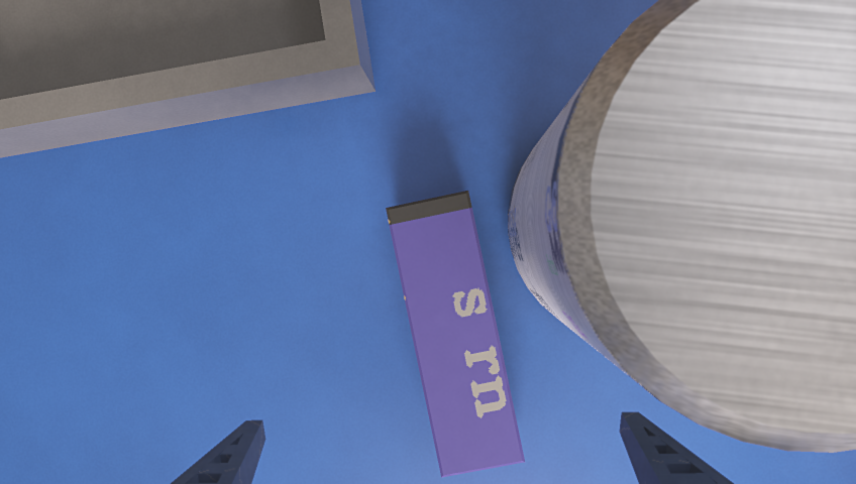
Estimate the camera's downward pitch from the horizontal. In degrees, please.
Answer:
87
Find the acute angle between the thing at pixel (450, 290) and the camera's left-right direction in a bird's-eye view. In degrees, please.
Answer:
78
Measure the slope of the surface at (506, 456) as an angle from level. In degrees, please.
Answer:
0
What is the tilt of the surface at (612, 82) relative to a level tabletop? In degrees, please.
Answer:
45
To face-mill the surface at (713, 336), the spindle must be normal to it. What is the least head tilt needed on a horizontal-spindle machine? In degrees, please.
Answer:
90
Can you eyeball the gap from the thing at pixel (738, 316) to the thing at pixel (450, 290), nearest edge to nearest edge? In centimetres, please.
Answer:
1.0
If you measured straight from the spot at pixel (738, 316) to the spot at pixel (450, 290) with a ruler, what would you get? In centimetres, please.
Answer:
9.4
